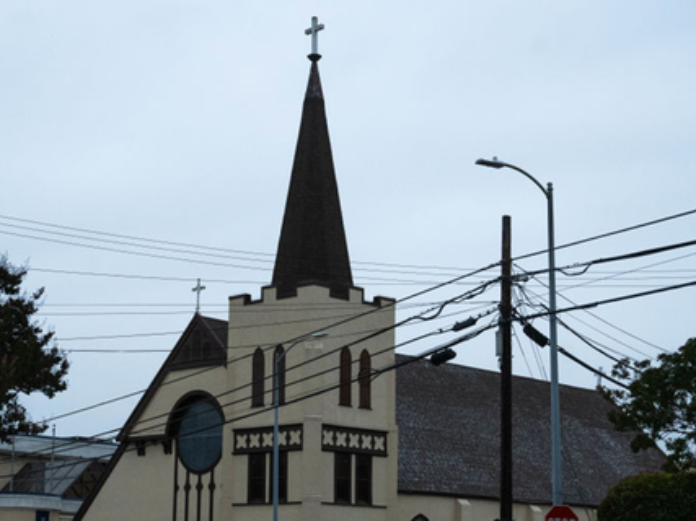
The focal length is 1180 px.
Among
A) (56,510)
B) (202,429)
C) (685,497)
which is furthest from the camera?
(56,510)

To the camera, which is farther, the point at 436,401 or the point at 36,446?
the point at 36,446

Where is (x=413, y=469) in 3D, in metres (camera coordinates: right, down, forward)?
(2.33, 7.50, 42.35)

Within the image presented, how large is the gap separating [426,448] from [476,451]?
2.79m

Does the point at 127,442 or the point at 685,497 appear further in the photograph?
the point at 127,442

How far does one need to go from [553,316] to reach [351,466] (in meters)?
15.6

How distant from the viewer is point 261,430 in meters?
39.8

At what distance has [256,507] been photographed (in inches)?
1553

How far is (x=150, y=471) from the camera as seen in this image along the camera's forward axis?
43480mm

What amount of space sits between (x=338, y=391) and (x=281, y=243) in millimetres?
5913

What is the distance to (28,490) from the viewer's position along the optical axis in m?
61.4

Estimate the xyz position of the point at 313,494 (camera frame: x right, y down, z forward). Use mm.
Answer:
(-1105, 7540, 37987)

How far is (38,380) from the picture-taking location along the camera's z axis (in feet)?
99.9

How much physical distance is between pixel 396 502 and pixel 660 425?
1558 centimetres

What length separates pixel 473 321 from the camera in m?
27.0

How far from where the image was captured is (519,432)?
4871 cm

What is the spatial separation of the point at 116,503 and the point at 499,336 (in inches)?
905

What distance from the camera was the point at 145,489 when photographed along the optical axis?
4341 cm

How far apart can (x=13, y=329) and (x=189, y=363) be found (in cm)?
1222

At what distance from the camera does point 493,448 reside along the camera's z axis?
4653cm

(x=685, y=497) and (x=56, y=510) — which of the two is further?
(x=56, y=510)

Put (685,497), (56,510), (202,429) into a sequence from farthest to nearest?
(56,510) > (202,429) > (685,497)

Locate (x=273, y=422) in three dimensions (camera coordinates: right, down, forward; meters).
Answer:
(-2.52, 5.44, 39.49)
